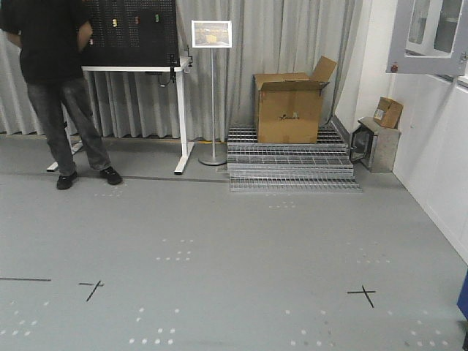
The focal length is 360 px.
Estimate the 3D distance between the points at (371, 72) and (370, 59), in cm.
14.9
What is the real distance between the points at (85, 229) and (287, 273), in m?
1.299
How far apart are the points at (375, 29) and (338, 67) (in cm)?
41.6
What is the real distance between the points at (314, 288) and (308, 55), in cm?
220.2
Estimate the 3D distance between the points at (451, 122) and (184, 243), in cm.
170.3
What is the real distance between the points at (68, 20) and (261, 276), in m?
2.011
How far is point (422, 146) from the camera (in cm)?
247.6
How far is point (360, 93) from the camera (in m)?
3.294
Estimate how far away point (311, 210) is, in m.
2.433
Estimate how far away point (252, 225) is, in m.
2.341
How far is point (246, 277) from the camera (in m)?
1.893
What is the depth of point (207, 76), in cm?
322.0
